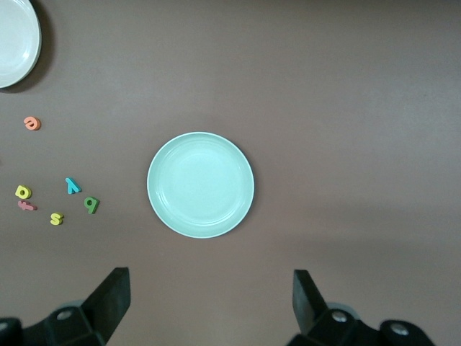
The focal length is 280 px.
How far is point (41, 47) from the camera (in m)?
0.527
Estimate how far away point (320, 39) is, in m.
0.489
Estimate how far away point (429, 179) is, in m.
0.507
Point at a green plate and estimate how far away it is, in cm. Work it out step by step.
Location: (200, 184)
Opposite edges: (147, 185), (254, 185)
Span in the image = 254 - 147 = 107 px
True span ≈ 20.0 cm
Depth = focal length · true span / span in the image = 280 · 20.0 / 107 = 52.3 cm
